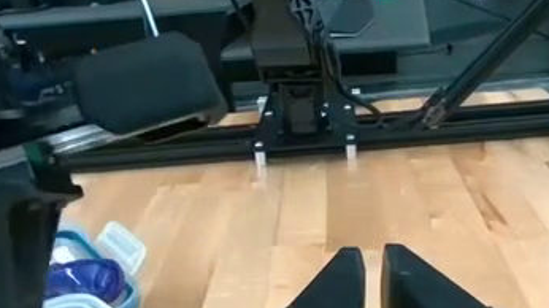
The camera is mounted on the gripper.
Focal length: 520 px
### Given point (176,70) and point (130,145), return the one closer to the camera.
Point (176,70), by the look of it.

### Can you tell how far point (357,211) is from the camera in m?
Approximately 0.482m.

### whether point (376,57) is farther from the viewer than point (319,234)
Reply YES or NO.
YES

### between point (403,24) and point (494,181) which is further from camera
Point (403,24), it's more distant.

